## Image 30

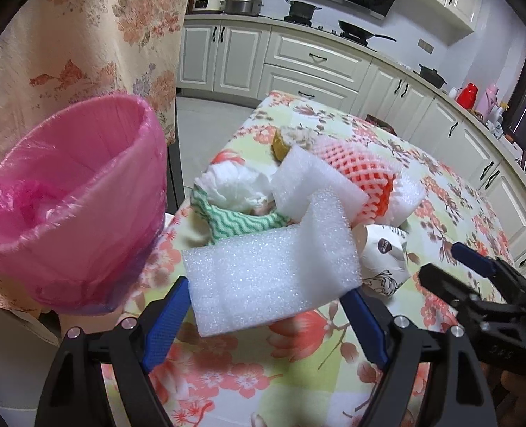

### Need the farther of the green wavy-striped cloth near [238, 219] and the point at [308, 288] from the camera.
green wavy-striped cloth near [238, 219]

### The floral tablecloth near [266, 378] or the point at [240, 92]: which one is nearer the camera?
floral tablecloth near [266, 378]

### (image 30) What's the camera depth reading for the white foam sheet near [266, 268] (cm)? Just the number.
11.6

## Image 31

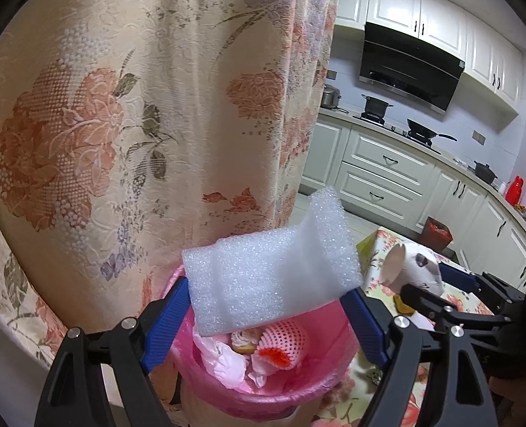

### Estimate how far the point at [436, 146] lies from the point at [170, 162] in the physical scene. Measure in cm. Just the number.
219.2

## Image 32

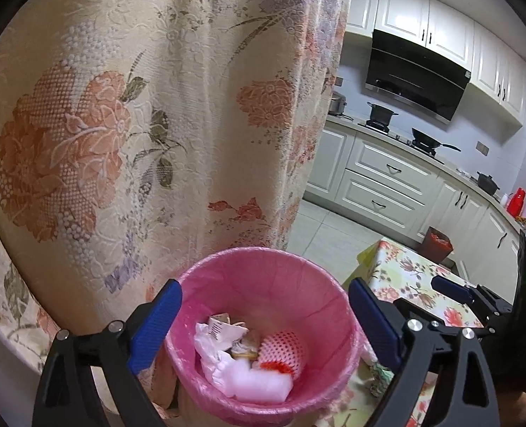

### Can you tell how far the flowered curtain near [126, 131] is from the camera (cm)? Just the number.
11.4

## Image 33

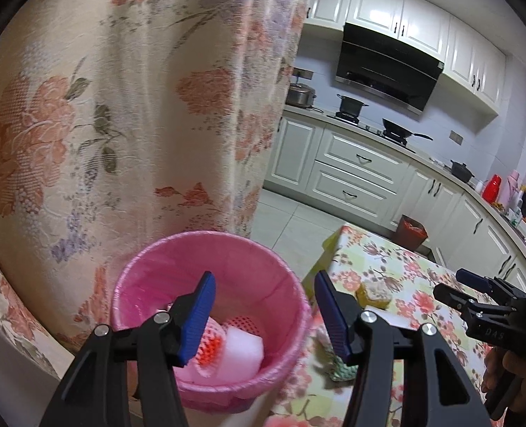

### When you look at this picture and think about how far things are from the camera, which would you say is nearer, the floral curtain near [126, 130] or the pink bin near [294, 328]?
floral curtain

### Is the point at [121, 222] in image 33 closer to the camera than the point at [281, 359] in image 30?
Nope.

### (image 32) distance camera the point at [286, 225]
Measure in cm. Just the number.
60.8

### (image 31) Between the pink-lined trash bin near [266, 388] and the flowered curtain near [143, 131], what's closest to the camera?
flowered curtain

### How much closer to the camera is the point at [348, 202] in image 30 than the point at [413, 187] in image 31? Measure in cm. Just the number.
124.5

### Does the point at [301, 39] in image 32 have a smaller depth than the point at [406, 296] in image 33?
Yep.

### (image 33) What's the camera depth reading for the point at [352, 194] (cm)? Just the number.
168.3

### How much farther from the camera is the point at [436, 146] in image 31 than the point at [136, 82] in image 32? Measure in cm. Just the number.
136.5

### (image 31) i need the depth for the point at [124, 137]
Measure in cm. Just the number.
13.0

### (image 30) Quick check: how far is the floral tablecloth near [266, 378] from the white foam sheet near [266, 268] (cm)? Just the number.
9.2

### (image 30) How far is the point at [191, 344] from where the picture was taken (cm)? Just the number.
13.4

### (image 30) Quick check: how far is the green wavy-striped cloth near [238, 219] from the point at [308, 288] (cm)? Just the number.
8.0

